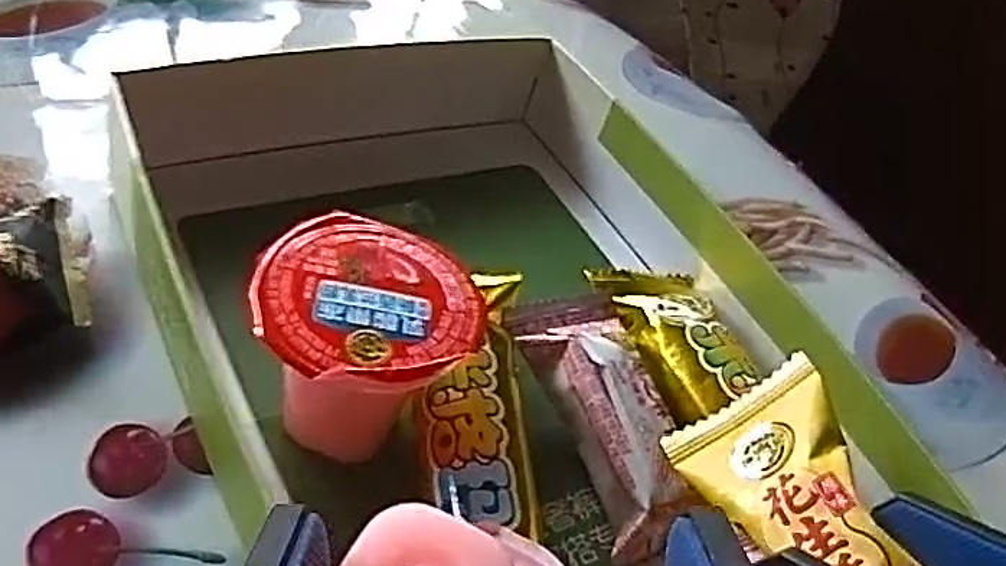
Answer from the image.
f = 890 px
Q: Going from the bottom of the image toward the top, which do you get to later: the red foil lid or the gold-wrapped bar?
A: the red foil lid
Q: Rotating the picture 90 degrees counterclockwise, which would sit farther left, the red foil lid or the gold-wrapped bar?
A: the red foil lid
